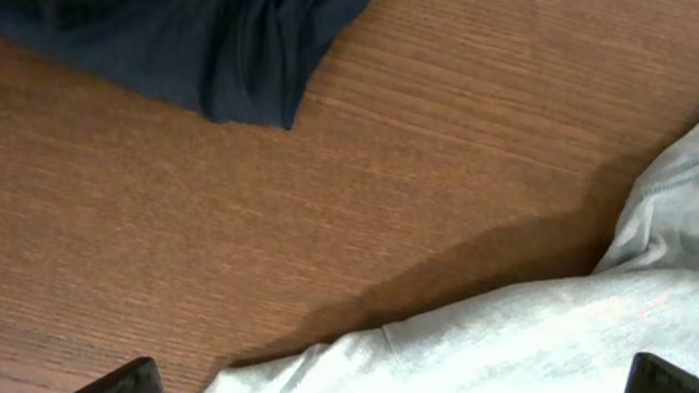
How far is the point at (362,326) from me, looking through this camera, in centimeters?
~21.8 centimeters
Please report the distance between the lens and the point at (46,122). (in centimeters)
~23.6 centimeters
From where this photo was taken, how far away is the point at (239,386), in centimeters?
~21.3 centimeters
Guess how far the point at (37,40) is from the lens. (in centimeters)
~21.1 centimeters
Give me the depth of the point at (267,306). (in centimeters)
~22.1 centimeters
